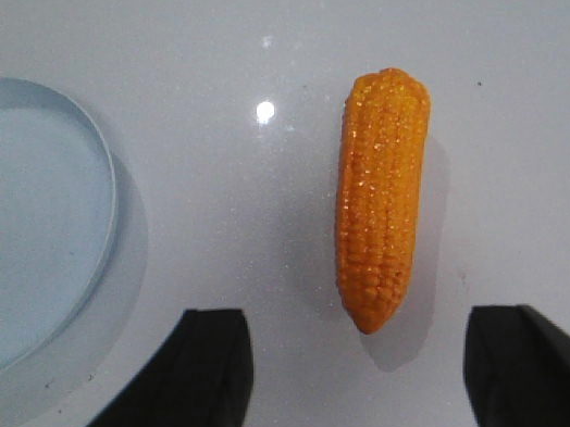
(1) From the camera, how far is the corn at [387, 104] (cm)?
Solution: 27.1 centimeters
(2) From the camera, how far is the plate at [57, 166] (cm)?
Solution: 32.3 centimeters
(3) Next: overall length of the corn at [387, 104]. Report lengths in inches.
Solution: 5.3 inches
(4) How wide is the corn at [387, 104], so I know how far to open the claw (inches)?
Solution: 1.6 inches
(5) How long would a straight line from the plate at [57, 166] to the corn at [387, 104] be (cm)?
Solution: 20.3 centimeters
